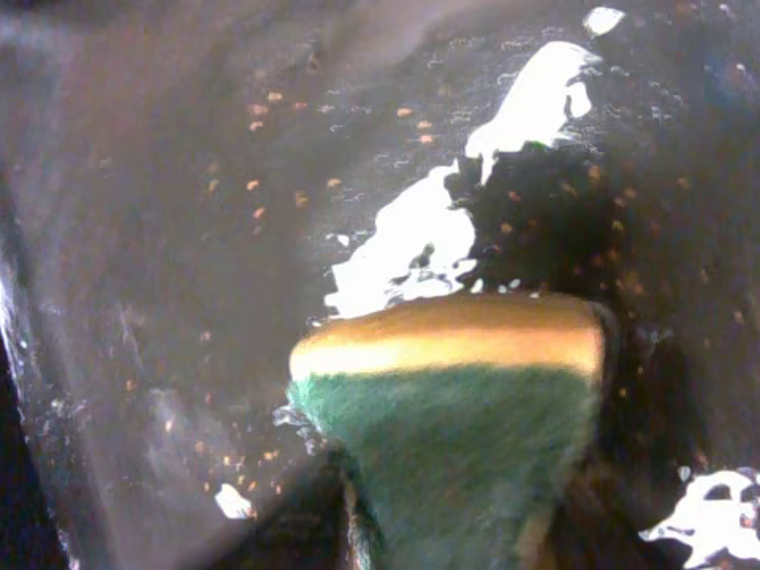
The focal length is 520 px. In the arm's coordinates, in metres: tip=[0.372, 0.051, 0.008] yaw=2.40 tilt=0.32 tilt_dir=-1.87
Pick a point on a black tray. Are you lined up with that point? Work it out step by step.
Black tray: at (179, 238)
Going straight down, the gripper lands at: (442, 471)
Error right in the picture: about -0.057 m
Error up in the picture: about 0.041 m
Picture right, in the arm's axes = (cos(yaw), sin(yaw)) = (cos(2.40), sin(2.40)) = (-0.737, 0.675)
Picture up, in the arm's axes = (-sin(yaw), cos(yaw)) = (-0.675, -0.737)
Move = error right * picture right + error up * picture up = -0.057 * (-0.737, 0.675) + 0.041 * (-0.675, -0.737) = (0.014, -0.069) m
Target = tip + move = (0.372, 0.051) + (0.014, -0.069) = (0.386, -0.018) m
Distance to move = sqrt(0.014^2 + (-0.069)^2) = 0.070 m
Lined up (within 0.02 m)? 0.070 >= 0.02, so no
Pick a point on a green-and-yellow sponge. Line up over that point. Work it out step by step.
Green-and-yellow sponge: at (448, 414)
Going straight down, the gripper lands at: (442, 471)
Error right in the picture: about 0.004 m
Error up in the picture: about 0.018 m
Picture right, in the arm's axes = (cos(yaw), sin(yaw)) = (cos(2.40), sin(2.40)) = (-0.737, 0.675)
Picture up, in the arm's axes = (-sin(yaw), cos(yaw)) = (-0.675, -0.737)
Move = error right * picture right + error up * picture up = 0.004 * (-0.737, 0.675) + 0.018 * (-0.675, -0.737) = (-0.015, -0.011) m
Target = tip + move = (0.372, 0.051) + (-0.015, -0.011) = (0.357, 0.040) m
Distance to move = sqrt((-0.015)^2 + (-0.011)^2) = 0.019 m
Lined up to begin with (within 0.02 m)? 0.019 < 0.02, so yes
